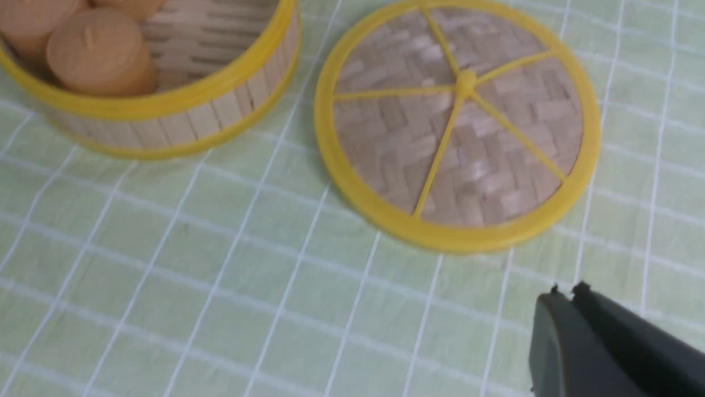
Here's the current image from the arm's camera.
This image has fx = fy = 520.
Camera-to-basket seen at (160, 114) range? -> 35.4 centimeters
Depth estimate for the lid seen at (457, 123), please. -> 39.3 centimeters
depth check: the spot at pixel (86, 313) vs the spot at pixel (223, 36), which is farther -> The spot at pixel (223, 36)
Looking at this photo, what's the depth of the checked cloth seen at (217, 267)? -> 37.6 centimeters
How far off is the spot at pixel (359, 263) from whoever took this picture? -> 37.8 centimeters
